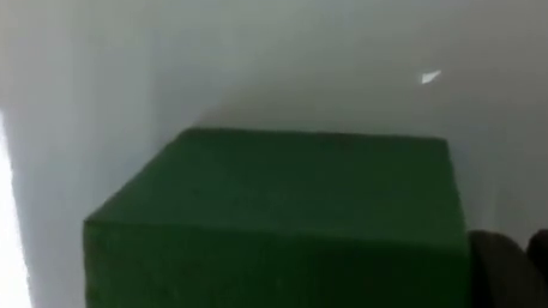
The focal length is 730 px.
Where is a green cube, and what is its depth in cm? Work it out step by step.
Location: (253, 242)
Opposite edges: (84, 241), (465, 241)
Span in the image = 465 − 84 = 381 px
Actual span ≈ 5.1 cm
Distance = focal length × actual span / span in the image = 730 × 5.1 / 381 = 9.8 cm
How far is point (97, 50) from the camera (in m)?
0.15
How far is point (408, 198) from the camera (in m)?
0.11
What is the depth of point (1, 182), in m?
0.16
